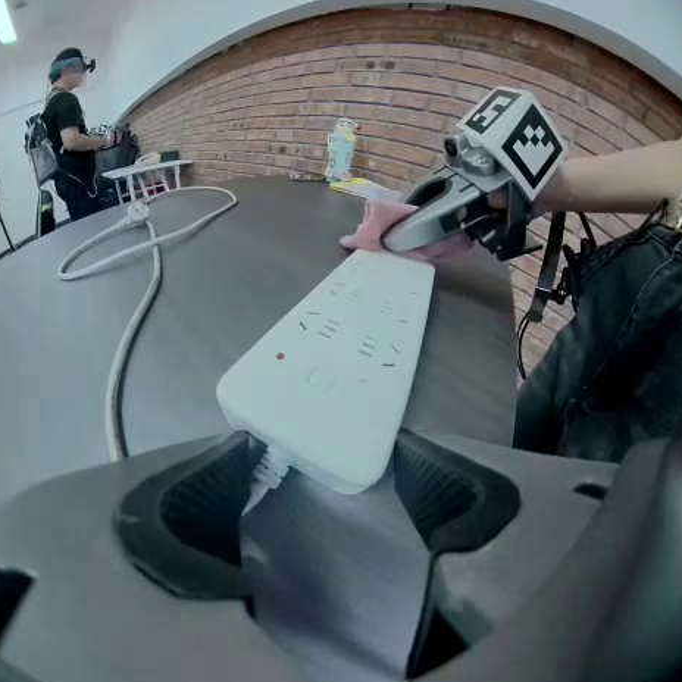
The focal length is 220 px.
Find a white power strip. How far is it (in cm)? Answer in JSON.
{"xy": [344, 338], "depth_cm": 12.8}
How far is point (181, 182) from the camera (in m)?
1.575
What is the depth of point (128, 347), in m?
0.133
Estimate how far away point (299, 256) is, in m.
0.259
